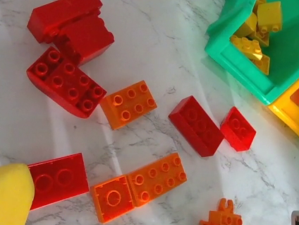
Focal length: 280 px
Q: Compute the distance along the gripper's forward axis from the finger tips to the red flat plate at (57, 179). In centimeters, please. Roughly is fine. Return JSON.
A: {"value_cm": 8}
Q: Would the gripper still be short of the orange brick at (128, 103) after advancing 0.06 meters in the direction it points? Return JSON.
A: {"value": true}
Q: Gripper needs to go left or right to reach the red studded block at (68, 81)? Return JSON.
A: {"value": "left"}
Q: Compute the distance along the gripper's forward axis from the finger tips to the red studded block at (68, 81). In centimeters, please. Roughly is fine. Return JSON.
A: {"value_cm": 14}
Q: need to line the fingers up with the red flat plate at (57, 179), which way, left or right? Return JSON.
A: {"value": "left"}
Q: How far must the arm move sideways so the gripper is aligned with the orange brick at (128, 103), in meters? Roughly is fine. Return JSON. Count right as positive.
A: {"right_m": -0.04}
